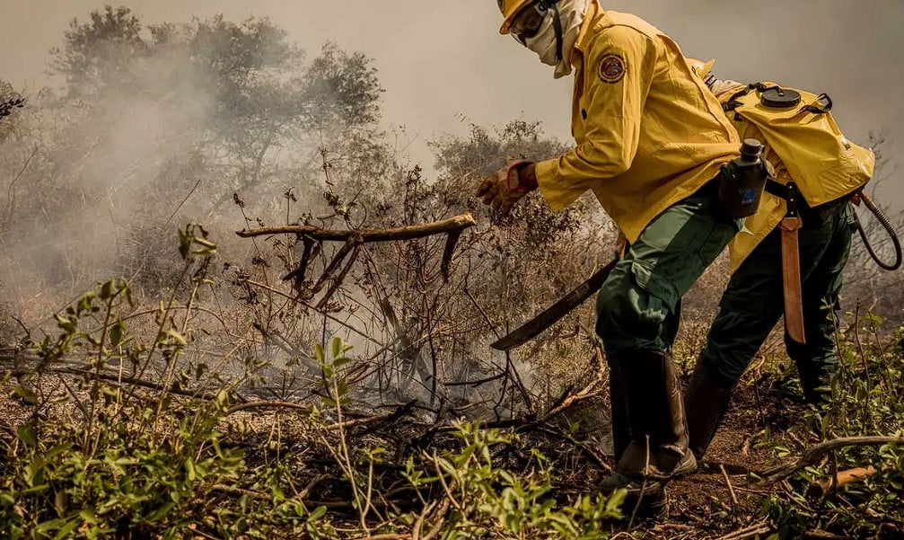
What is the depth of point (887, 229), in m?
3.00
